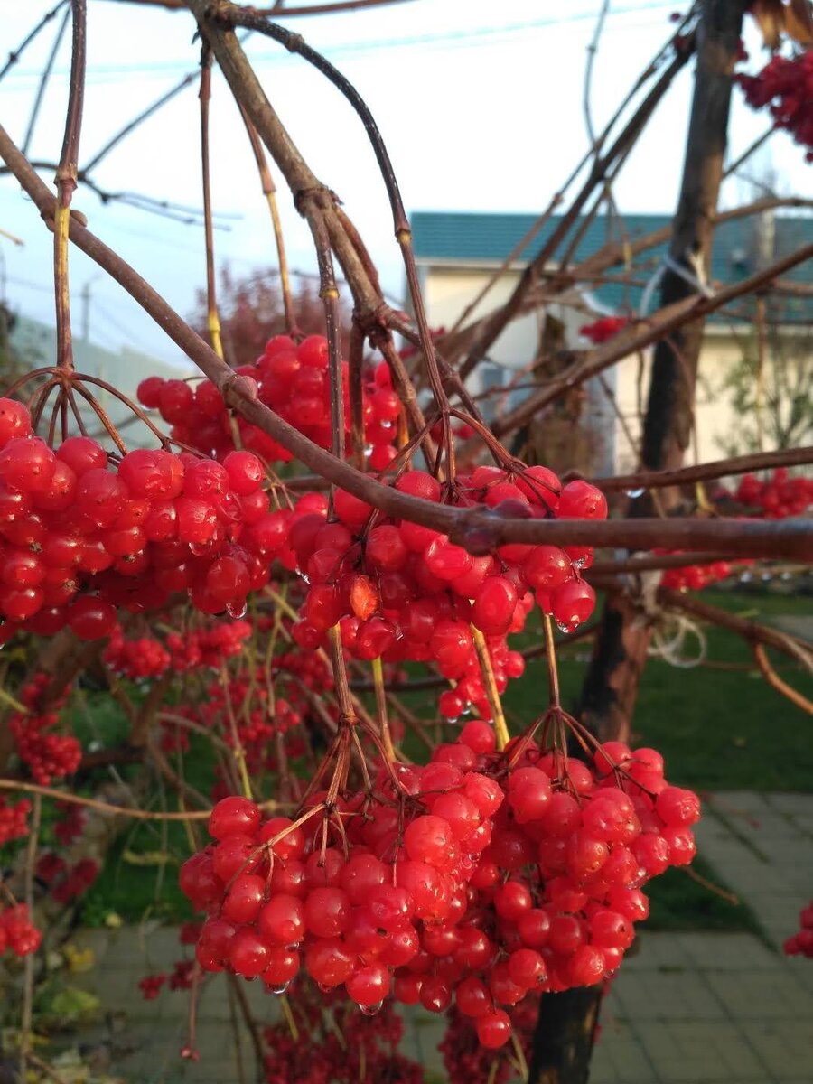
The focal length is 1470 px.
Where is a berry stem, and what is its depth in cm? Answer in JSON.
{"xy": [206, 196], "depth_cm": 33.2}
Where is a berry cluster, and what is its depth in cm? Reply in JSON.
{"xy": [444, 877], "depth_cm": 30.0}
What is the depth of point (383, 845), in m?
0.300
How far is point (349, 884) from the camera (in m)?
0.298
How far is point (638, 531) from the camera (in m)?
0.266
